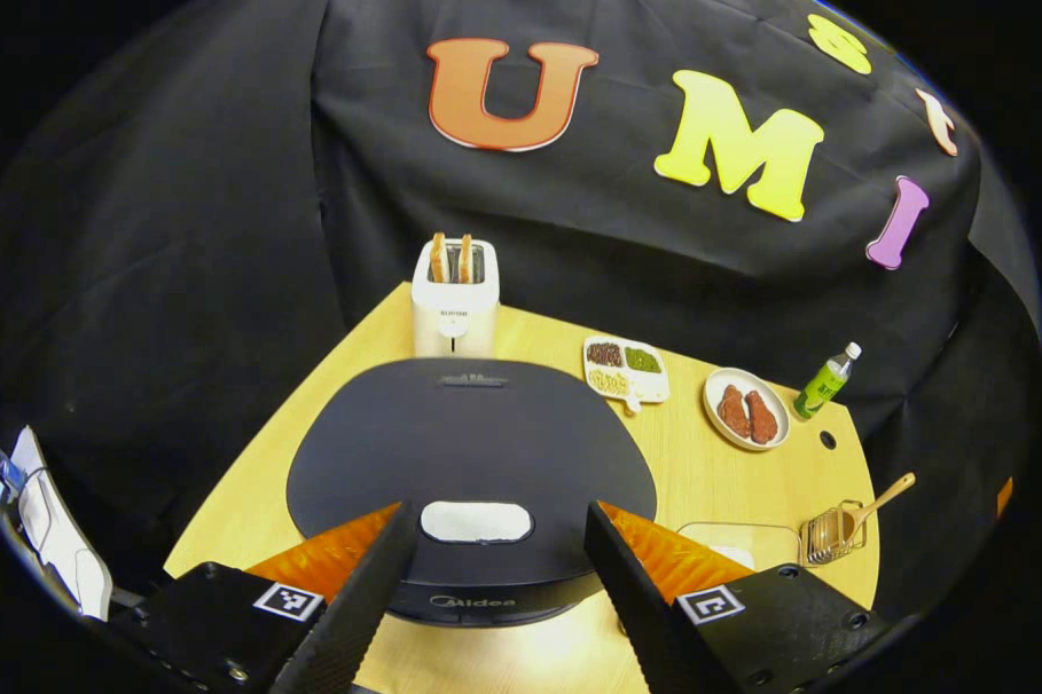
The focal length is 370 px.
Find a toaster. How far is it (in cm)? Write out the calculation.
Pixel: (456, 294)
Edge pixels: (410, 296), (499, 296)
Apparent span = 499 - 410 = 89 px
Physical span ≈ 11.0 cm
Distance from the camera = focal length · physical span / apparent span = 370 · 11.0 / 89 = 45.7 cm
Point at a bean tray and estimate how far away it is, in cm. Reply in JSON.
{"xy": [626, 369], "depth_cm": 58.2}
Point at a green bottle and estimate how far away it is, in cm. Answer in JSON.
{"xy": [827, 380], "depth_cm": 47.9}
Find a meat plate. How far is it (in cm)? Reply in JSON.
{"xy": [746, 409], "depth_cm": 54.6}
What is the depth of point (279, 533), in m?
0.30
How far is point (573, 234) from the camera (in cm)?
64.9
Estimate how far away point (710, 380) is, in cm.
57.1
